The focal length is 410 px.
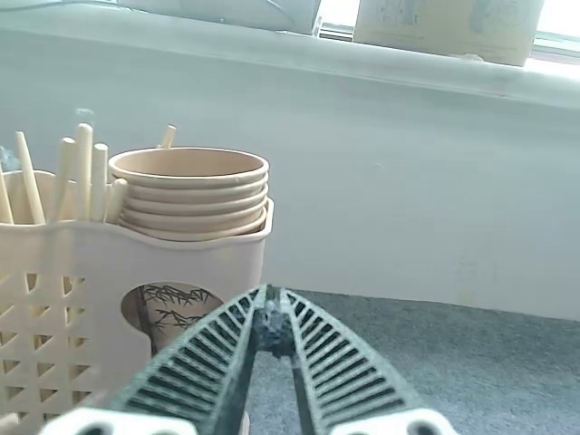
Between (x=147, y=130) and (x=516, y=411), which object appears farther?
(x=147, y=130)

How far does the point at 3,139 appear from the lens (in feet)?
1.459

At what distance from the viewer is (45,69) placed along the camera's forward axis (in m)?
0.423

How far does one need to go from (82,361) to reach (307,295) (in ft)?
0.998

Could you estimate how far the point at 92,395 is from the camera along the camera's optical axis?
200 mm

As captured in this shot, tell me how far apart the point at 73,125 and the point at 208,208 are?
350 millimetres

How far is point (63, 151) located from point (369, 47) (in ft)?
1.011

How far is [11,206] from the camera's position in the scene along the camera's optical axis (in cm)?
22.0

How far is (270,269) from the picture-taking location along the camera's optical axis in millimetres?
482

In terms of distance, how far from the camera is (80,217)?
0.170 meters

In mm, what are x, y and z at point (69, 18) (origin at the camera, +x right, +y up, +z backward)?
(-218, 189, -387)

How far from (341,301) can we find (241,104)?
243mm

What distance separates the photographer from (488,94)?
406 millimetres

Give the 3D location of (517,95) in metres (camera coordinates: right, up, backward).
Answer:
(0.212, 0.120, -0.402)

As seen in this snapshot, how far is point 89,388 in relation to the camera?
7.83 inches

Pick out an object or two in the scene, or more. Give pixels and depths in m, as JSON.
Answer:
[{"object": "basket", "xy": [54, 363], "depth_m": 0.193}]

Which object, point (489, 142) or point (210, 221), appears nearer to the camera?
point (210, 221)

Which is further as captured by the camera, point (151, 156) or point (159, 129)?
point (159, 129)
